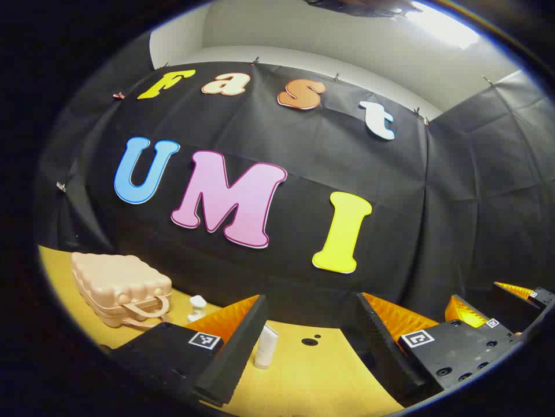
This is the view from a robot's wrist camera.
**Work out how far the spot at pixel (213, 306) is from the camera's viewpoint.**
0.609 meters

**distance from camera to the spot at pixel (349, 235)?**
0.624 meters

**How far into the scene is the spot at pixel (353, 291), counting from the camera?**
0.603 meters

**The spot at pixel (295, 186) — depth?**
0.643 meters

